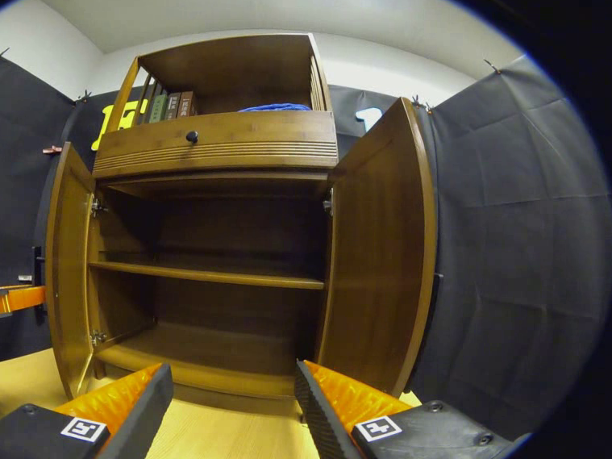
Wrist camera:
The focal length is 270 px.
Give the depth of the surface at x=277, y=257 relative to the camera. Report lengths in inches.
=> About 32.3 inches.
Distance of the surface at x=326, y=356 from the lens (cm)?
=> About 39.7 centimeters.
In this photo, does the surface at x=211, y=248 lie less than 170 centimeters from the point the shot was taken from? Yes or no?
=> Yes.
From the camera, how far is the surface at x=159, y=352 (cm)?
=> About 54.1 centimeters.
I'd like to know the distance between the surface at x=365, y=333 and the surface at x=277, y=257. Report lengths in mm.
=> About 579 millimeters.
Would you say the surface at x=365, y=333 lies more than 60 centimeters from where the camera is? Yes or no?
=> No.
